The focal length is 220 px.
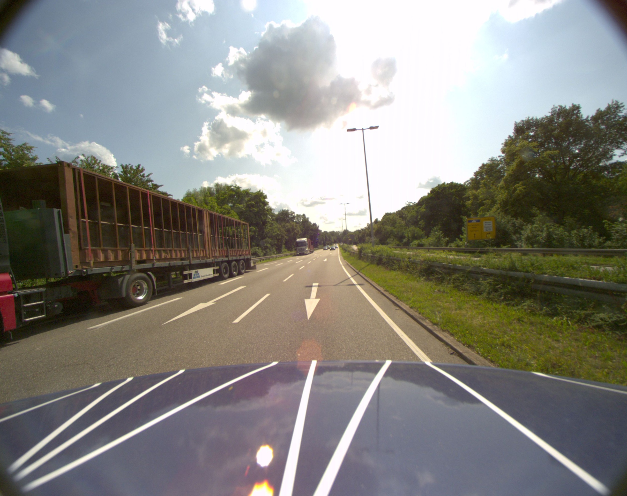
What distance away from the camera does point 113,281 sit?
6696mm

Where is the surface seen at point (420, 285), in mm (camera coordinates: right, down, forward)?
(3607, 1197, 7504)

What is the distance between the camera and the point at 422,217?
63.2 m

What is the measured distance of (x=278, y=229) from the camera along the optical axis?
50.7m

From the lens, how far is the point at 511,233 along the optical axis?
2101 cm

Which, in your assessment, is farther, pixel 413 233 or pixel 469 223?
pixel 413 233

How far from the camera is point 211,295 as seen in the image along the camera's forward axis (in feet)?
29.4

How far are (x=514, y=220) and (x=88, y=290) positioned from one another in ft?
110

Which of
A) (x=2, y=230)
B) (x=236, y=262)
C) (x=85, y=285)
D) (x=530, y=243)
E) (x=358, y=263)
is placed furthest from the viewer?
(x=530, y=243)

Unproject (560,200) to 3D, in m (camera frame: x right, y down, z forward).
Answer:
(28.02, -5.70, 25.15)

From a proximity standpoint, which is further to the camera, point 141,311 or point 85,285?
point 141,311

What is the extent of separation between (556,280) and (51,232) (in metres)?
10.1

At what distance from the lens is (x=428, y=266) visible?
7840mm

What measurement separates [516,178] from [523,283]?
29.1m

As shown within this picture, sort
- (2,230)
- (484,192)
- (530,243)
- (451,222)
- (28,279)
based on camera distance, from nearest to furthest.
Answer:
(2,230)
(28,279)
(530,243)
(484,192)
(451,222)

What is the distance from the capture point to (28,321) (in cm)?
454

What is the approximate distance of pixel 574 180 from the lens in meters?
27.6

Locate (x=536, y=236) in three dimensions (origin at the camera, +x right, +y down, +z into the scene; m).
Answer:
(18.25, -1.18, 18.11)

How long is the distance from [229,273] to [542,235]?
2371 centimetres

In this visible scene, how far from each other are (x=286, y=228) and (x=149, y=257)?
58270mm

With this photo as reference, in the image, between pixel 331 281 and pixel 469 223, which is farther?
pixel 469 223

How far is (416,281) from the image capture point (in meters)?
7.89

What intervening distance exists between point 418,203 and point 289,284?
258 ft
